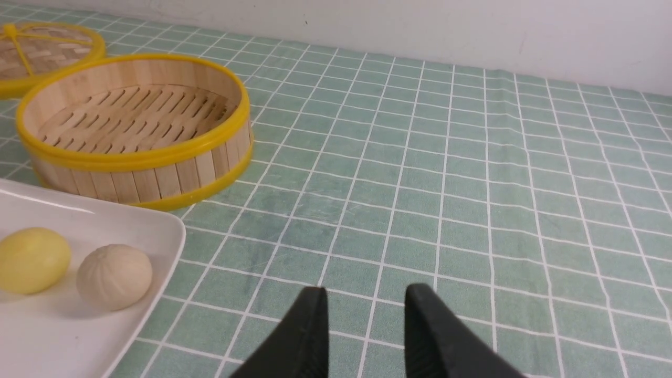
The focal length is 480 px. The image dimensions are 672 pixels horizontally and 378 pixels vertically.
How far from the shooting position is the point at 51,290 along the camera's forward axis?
14.84 inches

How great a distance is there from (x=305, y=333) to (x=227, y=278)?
329 mm

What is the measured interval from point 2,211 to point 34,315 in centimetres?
13.2

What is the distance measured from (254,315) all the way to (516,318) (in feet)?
0.694

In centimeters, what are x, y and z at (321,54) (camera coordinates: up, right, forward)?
(23.5, -4.0, 78.1)

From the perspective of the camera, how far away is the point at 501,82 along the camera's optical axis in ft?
2.419

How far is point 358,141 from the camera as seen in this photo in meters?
0.582

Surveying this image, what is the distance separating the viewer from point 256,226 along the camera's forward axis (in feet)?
1.491

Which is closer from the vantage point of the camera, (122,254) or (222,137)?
(122,254)

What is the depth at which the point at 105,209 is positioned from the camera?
0.432 m

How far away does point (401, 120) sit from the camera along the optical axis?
24.73 inches

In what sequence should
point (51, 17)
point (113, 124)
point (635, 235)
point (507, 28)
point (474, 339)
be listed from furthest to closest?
point (51, 17), point (507, 28), point (113, 124), point (635, 235), point (474, 339)

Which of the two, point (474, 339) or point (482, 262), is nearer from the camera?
point (474, 339)

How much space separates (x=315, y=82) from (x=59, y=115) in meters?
0.331

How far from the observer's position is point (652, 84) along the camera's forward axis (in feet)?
2.382

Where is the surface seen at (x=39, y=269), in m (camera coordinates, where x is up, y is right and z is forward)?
(-0.054, -0.231, 0.360)

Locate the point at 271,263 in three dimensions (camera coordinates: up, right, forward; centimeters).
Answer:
(-5.8, -6.6, 41.9)

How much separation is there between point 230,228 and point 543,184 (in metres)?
0.345

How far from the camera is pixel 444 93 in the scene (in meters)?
0.697

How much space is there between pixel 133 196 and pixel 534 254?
0.378 meters

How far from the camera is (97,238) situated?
421mm

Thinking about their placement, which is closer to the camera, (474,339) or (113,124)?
(474,339)

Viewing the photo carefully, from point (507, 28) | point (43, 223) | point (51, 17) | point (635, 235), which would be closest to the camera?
point (43, 223)
